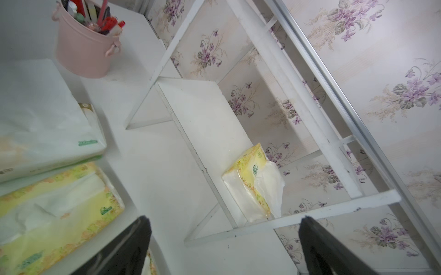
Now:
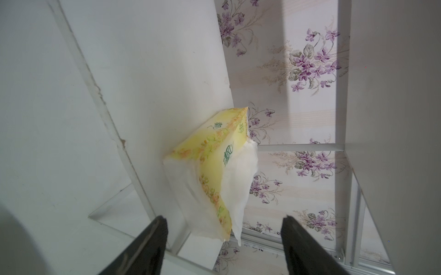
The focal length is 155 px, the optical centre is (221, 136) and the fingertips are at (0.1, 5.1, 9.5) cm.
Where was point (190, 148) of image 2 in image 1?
[233, 167]
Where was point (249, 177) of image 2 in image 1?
[275, 183]
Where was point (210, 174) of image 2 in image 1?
[246, 176]
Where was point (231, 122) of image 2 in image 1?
[251, 151]
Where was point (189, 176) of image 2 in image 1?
[236, 179]
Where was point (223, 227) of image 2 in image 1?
[262, 207]
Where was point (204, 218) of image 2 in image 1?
[251, 203]
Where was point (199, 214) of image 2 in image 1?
[247, 201]
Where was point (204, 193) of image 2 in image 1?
[245, 185]
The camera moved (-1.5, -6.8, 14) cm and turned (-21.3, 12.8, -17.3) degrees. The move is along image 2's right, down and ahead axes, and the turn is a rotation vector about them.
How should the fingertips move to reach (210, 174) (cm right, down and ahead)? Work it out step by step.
Same point in image 1: (246, 176)
Lens distortion: small
Corrected for the turn = (246, 176) rotated by (21.3, -12.8, 17.3) degrees = (207, 118)
Disparity in y = 118 - 174 = -56 px
Pixels from centre = 118 - 136 = -18 px
Depth = (focal length * move down - pixels from centre * move ahead) / disparity = (155 * (-6.8) - (-18) * 14) / (-56) = (-1054 - (-252)) / (-56) = -802 / (-56) = 14.3 cm
Right of the camera: about -1.0 cm
Down from the camera: about 3.2 cm
From the fingertips = (right, down, depth) - fingertips = (-1.0, 3.2, 14.3) - (0.1, 5.1, 9.5) = (-1.1, -1.9, 4.8) cm
Between the fingers? no
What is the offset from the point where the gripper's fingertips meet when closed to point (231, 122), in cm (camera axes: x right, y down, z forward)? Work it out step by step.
Same point in image 1: (251, 151)
Lens distortion: small, but non-square pixels can throw off triangulation
Depth by eye: about 17.8 cm
Right of the camera = (x - centre x) * depth / focal length = (231 - 221) * 17.8 / 155 = 1.1 cm
Down from the camera = (y - centre y) * depth / focal length = (122 - 136) * 17.8 / 155 = -1.6 cm
From the fingertips = (right, down, depth) - fingertips = (1.1, -1.6, 17.8) - (0.1, 5.1, 9.5) = (1.0, -6.7, 8.3) cm
Between the fingers? no
